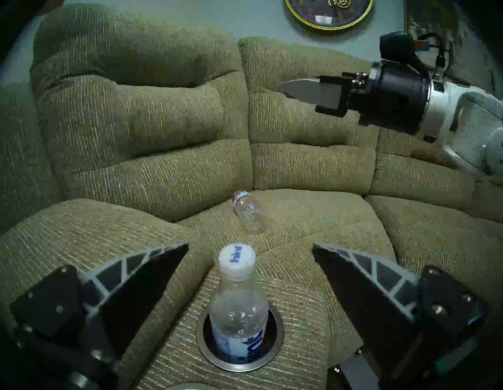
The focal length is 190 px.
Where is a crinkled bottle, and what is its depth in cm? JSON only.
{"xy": [249, 211], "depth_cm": 55.7}
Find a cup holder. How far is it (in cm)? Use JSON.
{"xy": [276, 351], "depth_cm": 19.8}
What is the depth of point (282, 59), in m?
0.74
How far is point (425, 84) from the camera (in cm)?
15.9
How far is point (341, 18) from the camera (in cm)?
99.5
